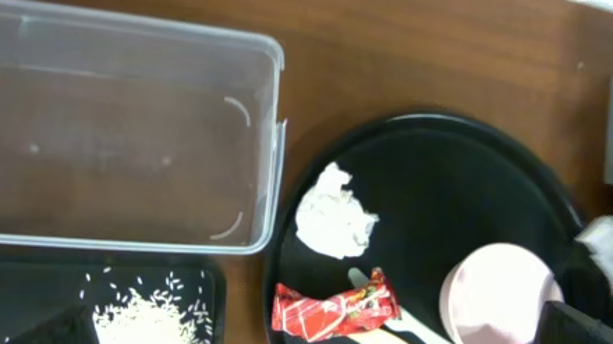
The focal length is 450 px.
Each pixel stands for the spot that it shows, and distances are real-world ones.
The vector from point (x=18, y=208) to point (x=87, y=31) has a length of 0.171 m.
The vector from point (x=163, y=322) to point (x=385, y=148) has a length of 0.278 m.
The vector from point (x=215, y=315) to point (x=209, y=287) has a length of 0.026 m.
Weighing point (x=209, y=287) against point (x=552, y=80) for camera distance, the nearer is point (x=209, y=287).
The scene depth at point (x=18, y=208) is 0.416 m.
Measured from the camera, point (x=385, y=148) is 0.489 m away.
